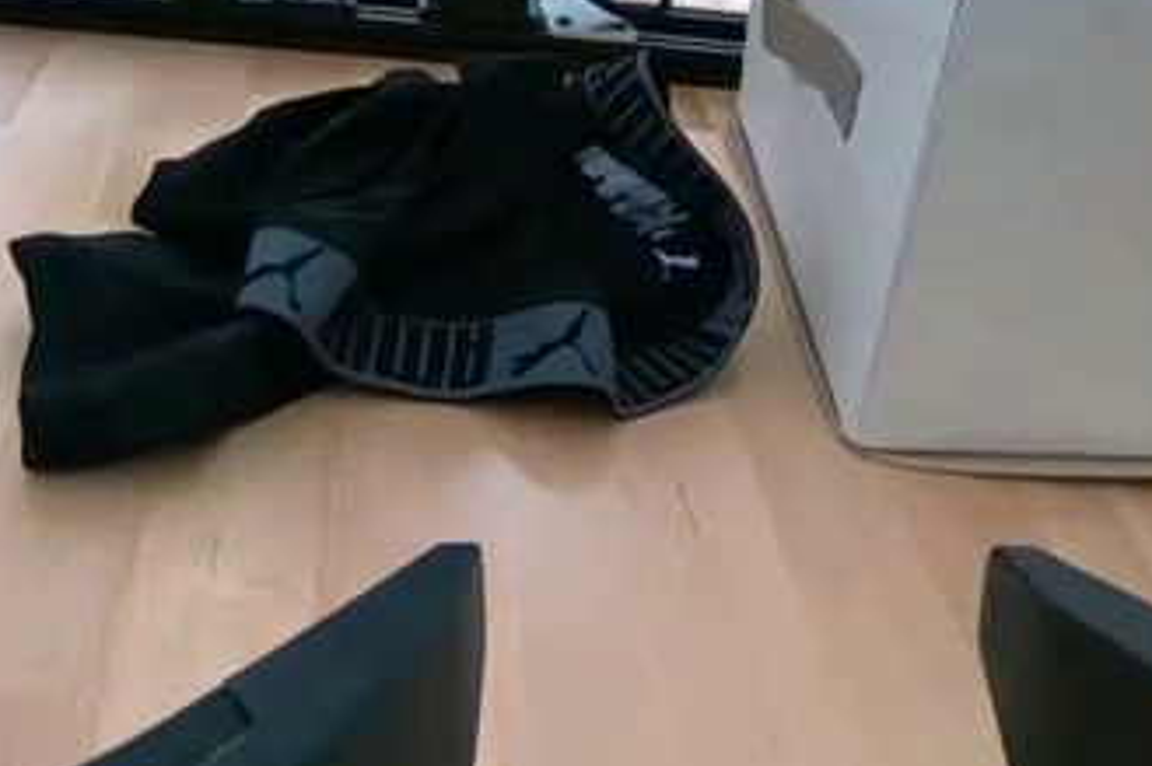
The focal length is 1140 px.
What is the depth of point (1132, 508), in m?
0.397
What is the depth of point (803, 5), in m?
0.443
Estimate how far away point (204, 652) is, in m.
0.292
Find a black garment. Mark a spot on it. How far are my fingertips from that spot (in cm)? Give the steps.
Where the fingertips would meet: pixel (751, 601), depth ≈ 10.9 cm
Black garment: pixel (376, 274), depth ≈ 38.0 cm
Forward = object depth - fingertip depth = 38.0 - 10.9 = 27.1 cm
Right of the fingertips ≈ -9.9 cm
Down from the fingertips ≈ -6.3 cm
Total distance = √(forward² + right² + down²) = √(27.1² + (-9.9)² + (-6.3)²) = 29.5 cm
